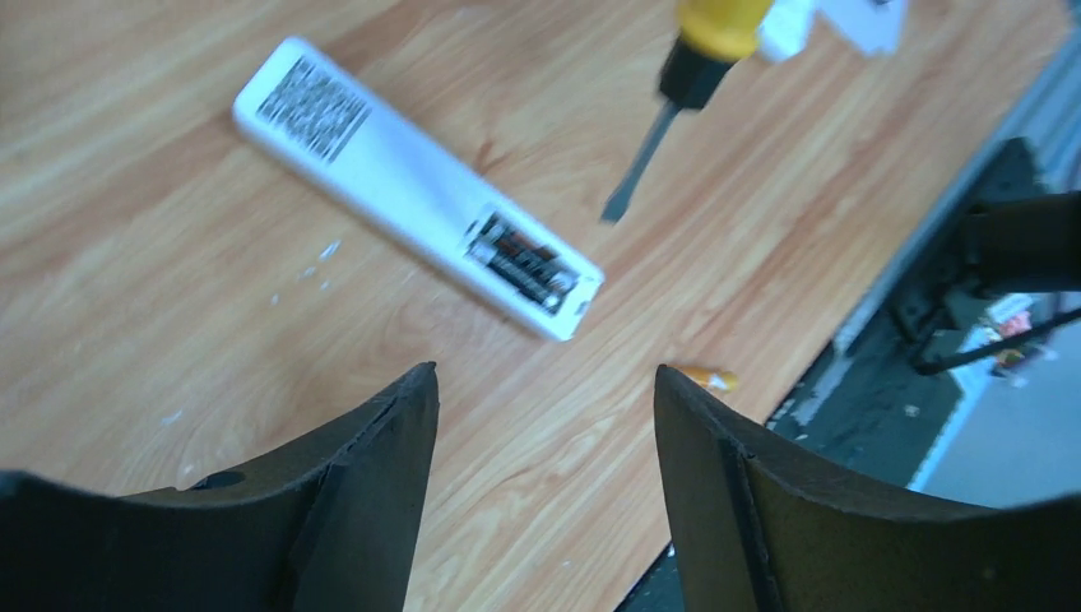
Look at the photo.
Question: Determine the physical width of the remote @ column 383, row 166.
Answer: The width across the remote @ column 383, row 166 works out to 3.8 centimetres.

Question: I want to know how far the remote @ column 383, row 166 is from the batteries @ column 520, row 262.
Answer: The straight-line distance between the remote @ column 383, row 166 and the batteries @ column 520, row 262 is 6.3 centimetres.

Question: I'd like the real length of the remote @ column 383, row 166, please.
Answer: Measured end to end, the remote @ column 383, row 166 is approximately 15.0 centimetres.

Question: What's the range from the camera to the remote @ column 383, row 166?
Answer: Measured from the camera, the remote @ column 383, row 166 is 19.8 centimetres away.

